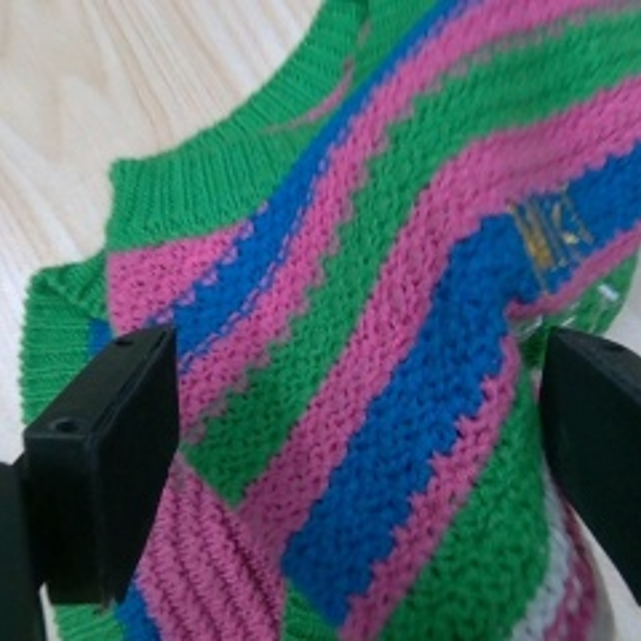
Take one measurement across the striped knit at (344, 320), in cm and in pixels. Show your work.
Real size ≈ 13.3 cm
Edge pixels: (25, 320), (610, 320)
Size in pixels = 610 - 25 = 585 px
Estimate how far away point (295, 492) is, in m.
0.09
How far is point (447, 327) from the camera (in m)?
0.09
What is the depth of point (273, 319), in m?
0.10
